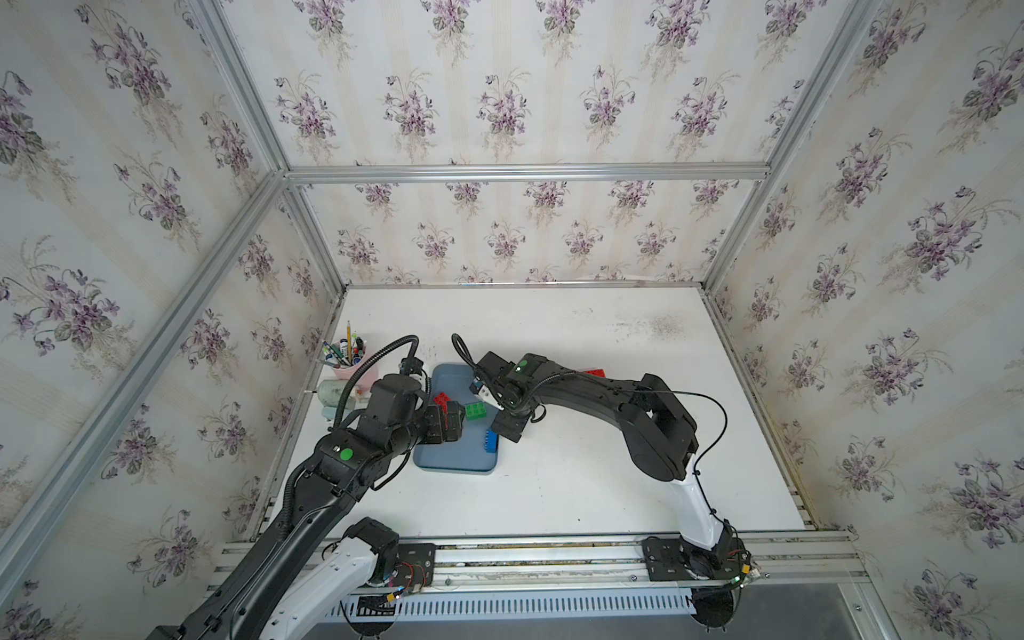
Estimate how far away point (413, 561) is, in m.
0.745
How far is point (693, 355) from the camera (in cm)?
109.9
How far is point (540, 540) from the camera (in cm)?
77.4
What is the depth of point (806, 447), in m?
0.900
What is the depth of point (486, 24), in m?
0.769
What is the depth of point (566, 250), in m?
1.202
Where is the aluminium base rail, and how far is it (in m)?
(570, 578), 0.740 m
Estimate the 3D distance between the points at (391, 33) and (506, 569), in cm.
107.8
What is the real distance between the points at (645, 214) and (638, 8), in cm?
48.5
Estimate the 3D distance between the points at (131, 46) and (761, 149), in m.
1.245
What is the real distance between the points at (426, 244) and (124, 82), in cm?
67.9
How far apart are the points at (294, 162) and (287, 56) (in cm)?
23.6
